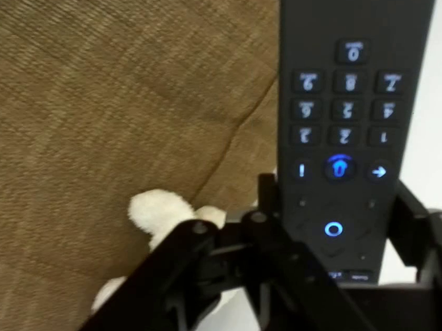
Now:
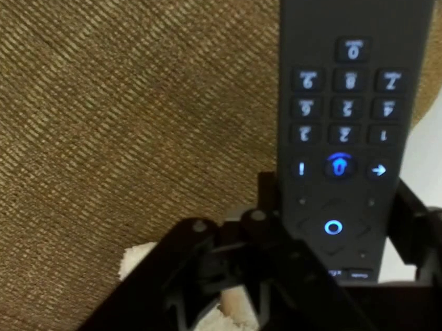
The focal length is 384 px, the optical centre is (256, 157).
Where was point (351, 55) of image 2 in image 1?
moved
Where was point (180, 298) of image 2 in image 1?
on the gripper
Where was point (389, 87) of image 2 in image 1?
moved
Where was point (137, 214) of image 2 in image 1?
[140, 172]
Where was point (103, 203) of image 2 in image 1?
[115, 168]
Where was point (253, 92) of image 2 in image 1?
[210, 79]
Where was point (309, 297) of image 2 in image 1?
on the gripper
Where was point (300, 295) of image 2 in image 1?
on the gripper
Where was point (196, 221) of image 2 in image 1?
on the gripper
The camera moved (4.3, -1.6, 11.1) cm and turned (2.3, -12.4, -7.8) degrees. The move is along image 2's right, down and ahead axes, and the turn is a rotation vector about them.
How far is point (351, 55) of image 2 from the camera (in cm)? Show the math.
In image 1: it moved, so can't triangulate
Depth by eye ≈ 12.1 cm
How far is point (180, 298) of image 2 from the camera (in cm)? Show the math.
In image 1: it moves with the camera, so can't triangulate
Depth by eye ≈ 9.8 cm
